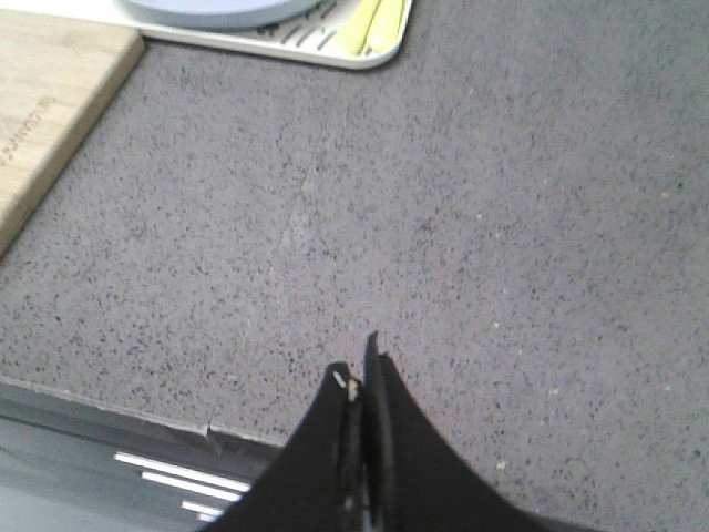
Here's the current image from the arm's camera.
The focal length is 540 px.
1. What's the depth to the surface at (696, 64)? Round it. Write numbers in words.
Forty-two centimetres
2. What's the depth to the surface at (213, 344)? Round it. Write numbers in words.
Twenty-nine centimetres
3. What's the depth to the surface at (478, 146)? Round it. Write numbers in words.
Thirty-seven centimetres
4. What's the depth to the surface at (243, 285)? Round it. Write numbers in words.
Thirty-one centimetres
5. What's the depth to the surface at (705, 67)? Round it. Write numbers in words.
Forty-two centimetres
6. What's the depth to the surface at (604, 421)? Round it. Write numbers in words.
Twenty-seven centimetres
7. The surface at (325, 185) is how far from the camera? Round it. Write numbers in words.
Thirty-five centimetres
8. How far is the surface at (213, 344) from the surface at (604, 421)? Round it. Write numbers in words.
Twenty centimetres
